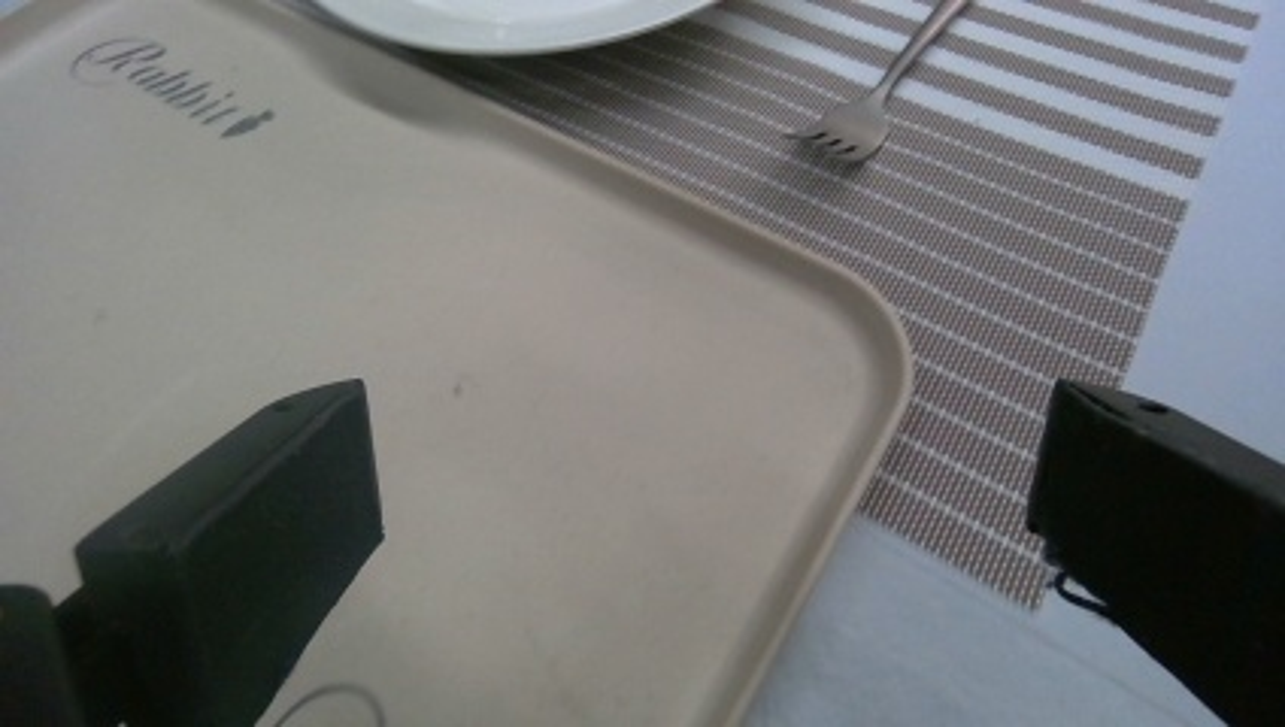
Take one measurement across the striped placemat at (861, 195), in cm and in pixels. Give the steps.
True span ≈ 23.7 cm
Endpoints: (509, 61), (1146, 304)
Apparent span = sqrt((1146 - 509)^2 + (304 - 61)^2) = 682 px
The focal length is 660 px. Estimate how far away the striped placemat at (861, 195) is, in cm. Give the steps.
Distance from the camera = focal length * true span / apparent span = 660 * 23.7 / 682 = 22.9 cm
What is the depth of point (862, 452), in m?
0.168
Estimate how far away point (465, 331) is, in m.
0.199
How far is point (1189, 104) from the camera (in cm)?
23.3
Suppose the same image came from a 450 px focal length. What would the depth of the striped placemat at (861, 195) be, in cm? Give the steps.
Distance from the camera = focal length * true span / apparent span = 450 * 23.7 / 682 = 15.6 cm
